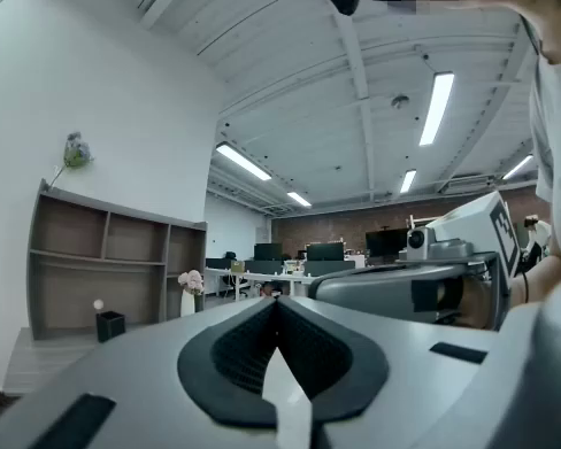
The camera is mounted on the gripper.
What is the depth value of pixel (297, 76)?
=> 1.468 m
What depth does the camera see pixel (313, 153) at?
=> 2.993 m
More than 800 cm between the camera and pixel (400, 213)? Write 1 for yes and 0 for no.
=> 0
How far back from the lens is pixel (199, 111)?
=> 1.166 m
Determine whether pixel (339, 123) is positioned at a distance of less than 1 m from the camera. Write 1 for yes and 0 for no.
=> 0
